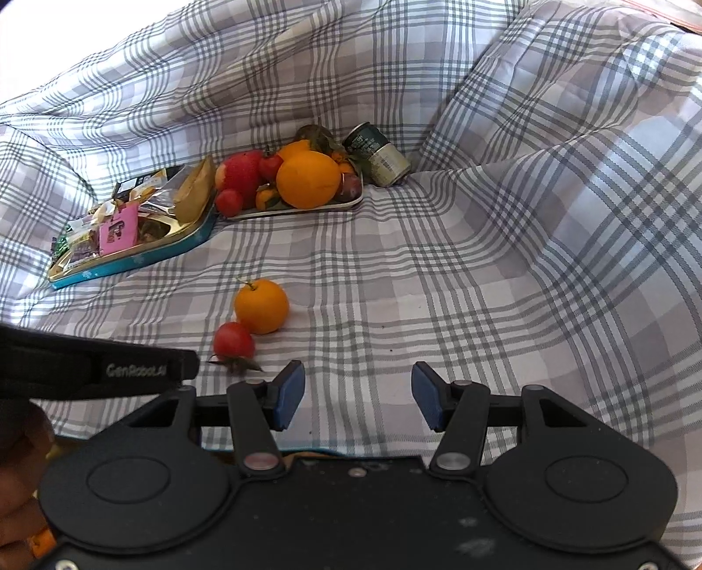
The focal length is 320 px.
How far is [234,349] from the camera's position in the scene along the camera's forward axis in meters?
0.22

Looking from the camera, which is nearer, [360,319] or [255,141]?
[360,319]

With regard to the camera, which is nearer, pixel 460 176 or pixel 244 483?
pixel 244 483

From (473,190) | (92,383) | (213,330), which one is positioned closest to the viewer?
(92,383)

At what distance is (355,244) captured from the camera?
1.110 feet

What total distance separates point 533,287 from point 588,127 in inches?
5.49

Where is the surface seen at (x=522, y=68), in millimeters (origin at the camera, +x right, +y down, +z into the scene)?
(165, -224, 249)

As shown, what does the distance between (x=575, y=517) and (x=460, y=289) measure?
0.812ft

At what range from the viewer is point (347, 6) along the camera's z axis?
1.011ft

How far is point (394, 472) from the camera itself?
54 millimetres

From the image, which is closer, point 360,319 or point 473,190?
point 360,319

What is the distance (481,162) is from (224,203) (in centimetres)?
30.2

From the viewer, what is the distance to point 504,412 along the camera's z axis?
0.272 feet

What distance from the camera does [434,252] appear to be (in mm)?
319

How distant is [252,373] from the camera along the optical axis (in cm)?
23.3

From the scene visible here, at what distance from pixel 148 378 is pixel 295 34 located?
418 mm

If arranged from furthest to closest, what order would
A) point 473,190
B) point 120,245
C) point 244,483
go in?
point 120,245
point 473,190
point 244,483

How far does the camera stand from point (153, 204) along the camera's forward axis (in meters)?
0.36

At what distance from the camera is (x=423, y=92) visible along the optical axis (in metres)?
0.38

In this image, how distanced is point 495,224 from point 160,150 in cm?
53.2

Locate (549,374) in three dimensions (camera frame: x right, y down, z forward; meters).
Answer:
(0.137, 0.063, 0.205)

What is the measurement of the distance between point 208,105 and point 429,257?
0.38m

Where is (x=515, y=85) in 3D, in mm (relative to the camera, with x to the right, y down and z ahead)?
(161, -210, 265)
